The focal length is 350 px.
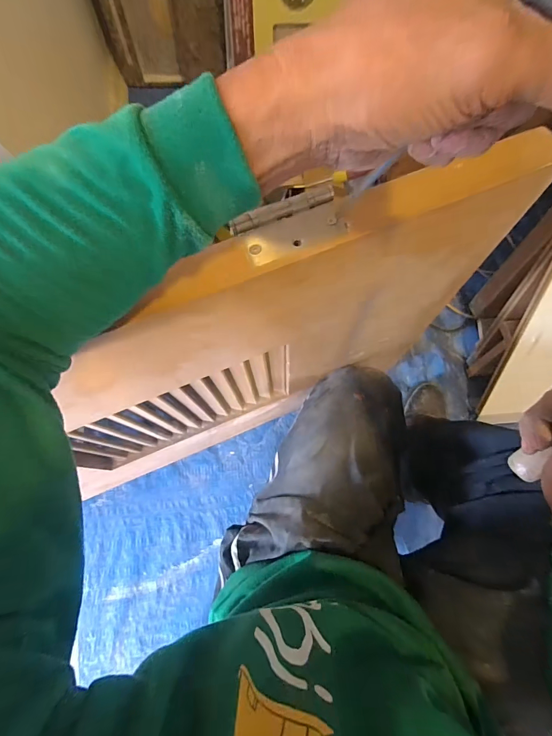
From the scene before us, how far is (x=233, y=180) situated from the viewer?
0.18m

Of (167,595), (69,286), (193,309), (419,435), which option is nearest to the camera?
(69,286)

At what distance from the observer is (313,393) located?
0.66 m

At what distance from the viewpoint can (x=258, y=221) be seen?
299mm

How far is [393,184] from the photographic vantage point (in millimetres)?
303

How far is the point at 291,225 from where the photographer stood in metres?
0.30

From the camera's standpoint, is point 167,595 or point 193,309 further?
point 167,595

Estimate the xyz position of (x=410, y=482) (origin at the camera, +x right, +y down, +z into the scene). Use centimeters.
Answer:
(27.7, 23.5, 72.5)

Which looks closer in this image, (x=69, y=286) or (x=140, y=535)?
(x=69, y=286)

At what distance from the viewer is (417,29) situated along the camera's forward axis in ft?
0.41

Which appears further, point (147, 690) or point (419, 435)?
point (419, 435)

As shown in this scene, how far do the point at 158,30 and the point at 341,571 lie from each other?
4.079ft

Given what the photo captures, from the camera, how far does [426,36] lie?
12.5 cm

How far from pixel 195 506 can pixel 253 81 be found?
83.6 centimetres

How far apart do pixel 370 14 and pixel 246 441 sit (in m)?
0.79

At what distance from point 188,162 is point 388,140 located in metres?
0.09

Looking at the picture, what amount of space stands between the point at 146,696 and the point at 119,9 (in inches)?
47.62

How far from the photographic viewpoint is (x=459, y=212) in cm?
31.3

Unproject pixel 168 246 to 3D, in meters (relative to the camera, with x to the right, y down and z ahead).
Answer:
(-0.059, -0.067, 0.194)

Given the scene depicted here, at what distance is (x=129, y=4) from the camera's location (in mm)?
810

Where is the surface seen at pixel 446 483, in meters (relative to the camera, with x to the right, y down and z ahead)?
(0.310, 0.210, 0.641)

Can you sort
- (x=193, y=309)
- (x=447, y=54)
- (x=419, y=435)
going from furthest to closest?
(x=419, y=435), (x=193, y=309), (x=447, y=54)

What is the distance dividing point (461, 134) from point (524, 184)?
0.684 ft
